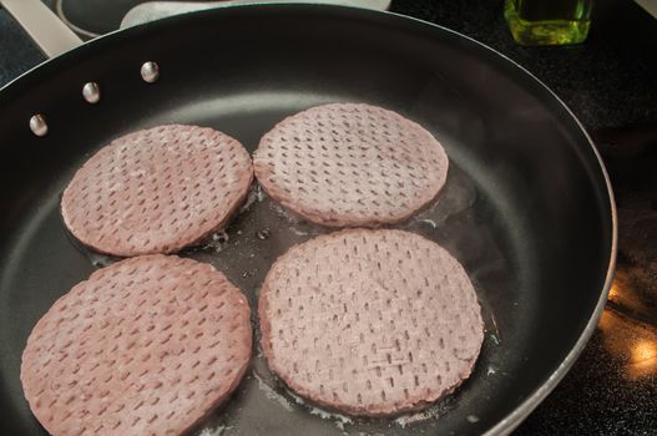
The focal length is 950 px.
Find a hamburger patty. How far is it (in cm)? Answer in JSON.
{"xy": [370, 322], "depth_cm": 44.4}
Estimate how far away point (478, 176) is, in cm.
52.8
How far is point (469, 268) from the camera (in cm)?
47.9
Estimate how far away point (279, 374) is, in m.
0.432
